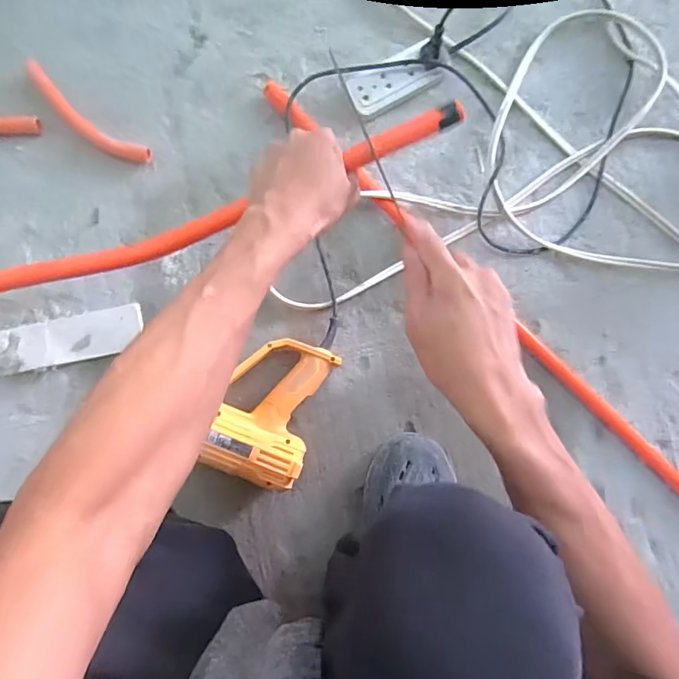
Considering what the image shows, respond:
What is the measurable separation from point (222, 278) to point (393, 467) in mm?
384

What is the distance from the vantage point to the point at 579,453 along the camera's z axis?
63.5 cm

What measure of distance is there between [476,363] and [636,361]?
48.7cm

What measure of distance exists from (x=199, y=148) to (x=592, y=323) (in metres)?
0.632

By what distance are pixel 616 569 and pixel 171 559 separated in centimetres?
29.9

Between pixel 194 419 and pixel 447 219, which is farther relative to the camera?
pixel 447 219

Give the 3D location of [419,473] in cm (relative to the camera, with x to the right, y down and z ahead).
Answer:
(10.4, 17.5, 57.9)

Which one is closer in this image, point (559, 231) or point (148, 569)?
point (148, 569)

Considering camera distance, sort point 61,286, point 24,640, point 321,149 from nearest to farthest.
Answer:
point 24,640 < point 321,149 < point 61,286

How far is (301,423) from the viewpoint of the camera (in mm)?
626

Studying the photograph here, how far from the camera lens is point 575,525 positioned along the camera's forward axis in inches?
11.67

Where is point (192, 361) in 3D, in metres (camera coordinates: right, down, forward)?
(-0.092, 0.014, 0.276)

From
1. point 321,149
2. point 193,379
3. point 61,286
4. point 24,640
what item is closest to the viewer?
point 24,640

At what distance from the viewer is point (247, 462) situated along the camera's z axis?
0.543 m

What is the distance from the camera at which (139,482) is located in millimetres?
243

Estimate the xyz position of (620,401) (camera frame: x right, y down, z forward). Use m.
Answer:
(0.412, 0.091, 0.648)

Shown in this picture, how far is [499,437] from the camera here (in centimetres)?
30.4

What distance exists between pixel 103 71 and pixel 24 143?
6.01 inches

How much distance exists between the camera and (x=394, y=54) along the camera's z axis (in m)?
0.660

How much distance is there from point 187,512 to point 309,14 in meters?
0.736

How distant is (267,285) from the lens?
0.326 m

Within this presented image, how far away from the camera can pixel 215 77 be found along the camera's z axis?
2.149 feet

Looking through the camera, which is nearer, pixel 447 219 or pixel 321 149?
pixel 321 149
